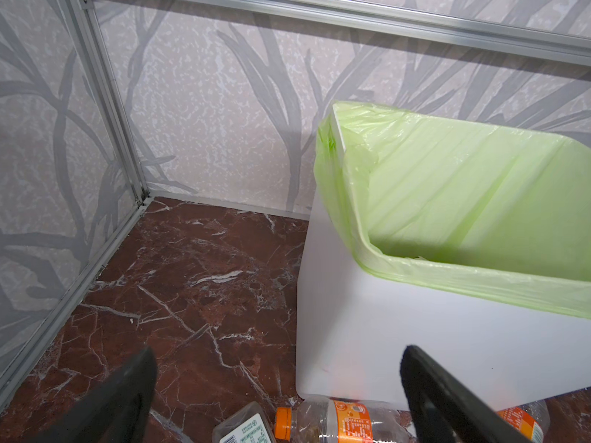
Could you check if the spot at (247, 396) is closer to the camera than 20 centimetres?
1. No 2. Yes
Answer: 1. No
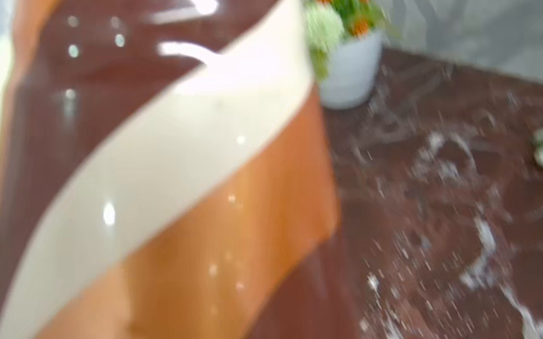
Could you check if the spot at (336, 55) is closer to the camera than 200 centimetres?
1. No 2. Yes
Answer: 2. Yes
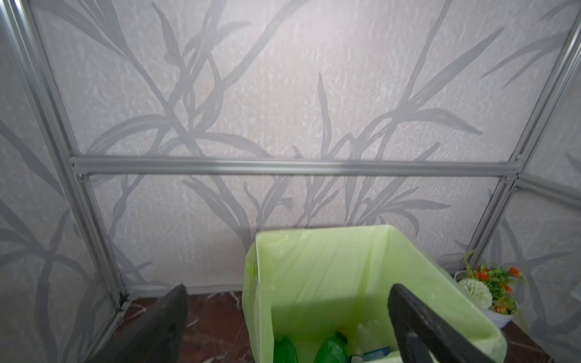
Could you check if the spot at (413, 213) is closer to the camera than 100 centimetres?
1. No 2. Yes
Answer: 2. Yes
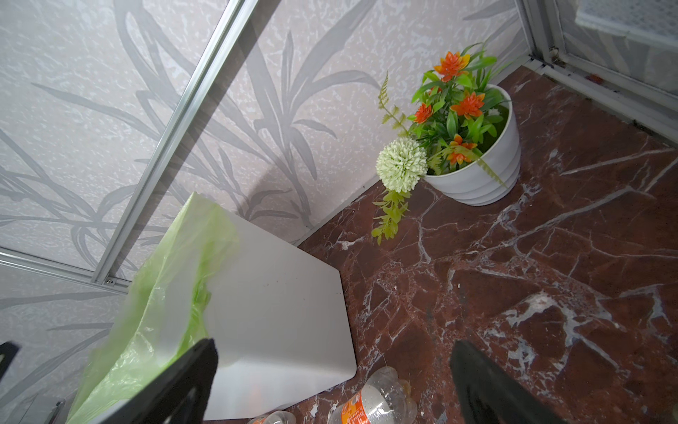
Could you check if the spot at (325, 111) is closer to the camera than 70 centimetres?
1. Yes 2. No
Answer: 1. Yes
